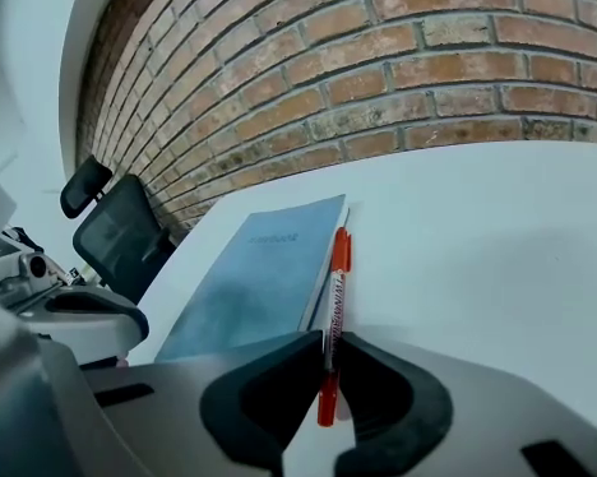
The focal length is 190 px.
**How far off is the red pen near <336, 288> from whoever took this picture, in cm?**
~12.5 cm

**Work out how far the red pen near <336, 288> is from the point at <355, 293>. Measure in cm.**
~1.7 cm

**How much farther from the viewer is the point at <285, 220> than the point at <355, 293>, in cm?**
~8.9 cm

